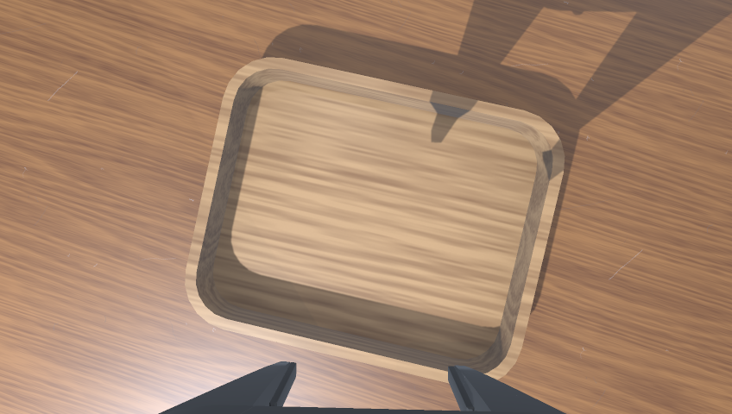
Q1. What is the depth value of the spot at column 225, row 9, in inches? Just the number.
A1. 10.1

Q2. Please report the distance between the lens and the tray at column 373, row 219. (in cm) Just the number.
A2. 25.2

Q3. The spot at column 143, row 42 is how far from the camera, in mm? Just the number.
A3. 258

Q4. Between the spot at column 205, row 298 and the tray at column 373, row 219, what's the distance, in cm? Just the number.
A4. 9.6

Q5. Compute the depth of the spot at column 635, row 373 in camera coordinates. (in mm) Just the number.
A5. 251

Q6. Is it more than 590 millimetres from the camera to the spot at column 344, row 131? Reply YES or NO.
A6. NO

